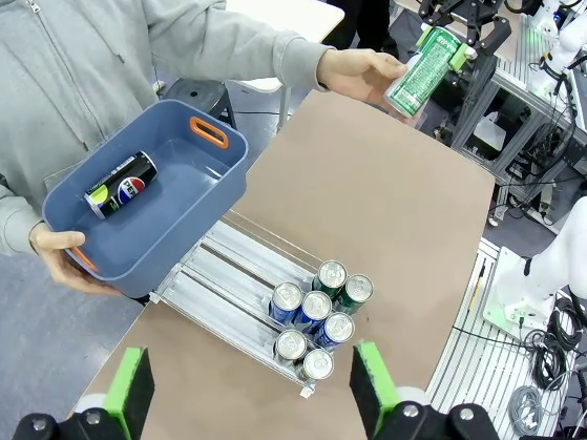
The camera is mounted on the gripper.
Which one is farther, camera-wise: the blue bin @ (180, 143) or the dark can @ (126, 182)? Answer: the blue bin
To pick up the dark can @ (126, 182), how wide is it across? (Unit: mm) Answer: 51 millimetres
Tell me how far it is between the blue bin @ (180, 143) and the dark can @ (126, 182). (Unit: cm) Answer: 13.7 centimetres
